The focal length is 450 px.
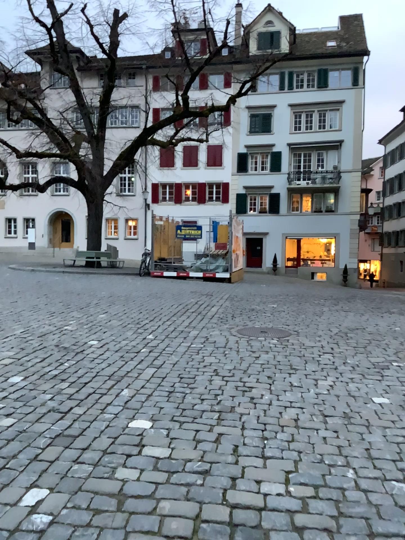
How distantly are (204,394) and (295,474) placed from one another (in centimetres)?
138

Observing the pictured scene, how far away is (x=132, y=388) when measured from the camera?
399cm

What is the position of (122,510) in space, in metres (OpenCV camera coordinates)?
(-0.39, 1.21, 2.21)

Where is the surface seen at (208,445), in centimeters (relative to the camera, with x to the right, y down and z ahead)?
(5, 118, 292)

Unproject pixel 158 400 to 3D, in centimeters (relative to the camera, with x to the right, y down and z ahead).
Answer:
(-36, 113, 370)

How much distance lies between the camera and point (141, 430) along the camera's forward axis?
3.12m

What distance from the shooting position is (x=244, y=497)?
2.35 meters

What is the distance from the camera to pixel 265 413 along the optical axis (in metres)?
3.49

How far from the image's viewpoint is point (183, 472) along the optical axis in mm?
2572

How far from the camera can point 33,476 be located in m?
2.51

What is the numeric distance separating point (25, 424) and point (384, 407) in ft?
9.16

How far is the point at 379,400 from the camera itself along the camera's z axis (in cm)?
381

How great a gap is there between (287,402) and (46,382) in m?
2.13

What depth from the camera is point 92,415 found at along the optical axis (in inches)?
132

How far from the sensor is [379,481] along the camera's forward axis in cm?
256
